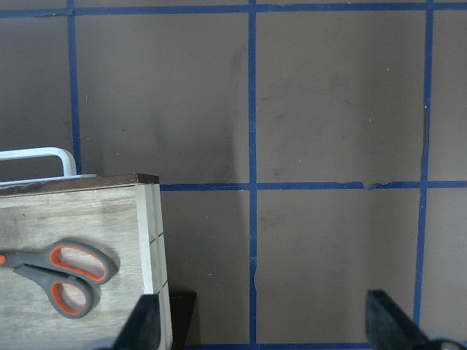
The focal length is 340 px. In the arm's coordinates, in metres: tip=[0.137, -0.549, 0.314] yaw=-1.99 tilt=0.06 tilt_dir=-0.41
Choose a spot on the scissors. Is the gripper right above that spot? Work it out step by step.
Scissors: pixel (63, 280)
Where the gripper would land: (245, 207)
Error right in the image ≈ -0.195 m
Error up in the image ≈ -0.056 m
Image right, in the arm's axes = (cos(yaw), sin(yaw)) = (cos(-1.99), sin(-1.99)) = (-0.407, -0.913)
Image up, in the arm's axes = (-sin(yaw), cos(yaw)) = (0.913, -0.407)
Move = error right × image right + error up × image up = -0.195 × (-0.407, -0.913) + (-0.056) × (0.913, -0.407) = (0.028, 0.201) m
Goal = tip + move = (0.137, -0.549) + (0.028, 0.201) = (0.165, -0.348) m
Length of the move = √(0.028² + 0.201²) = 0.203 m
Lined up (within 0.02 m)? 0.203 ≥ 0.02, so no
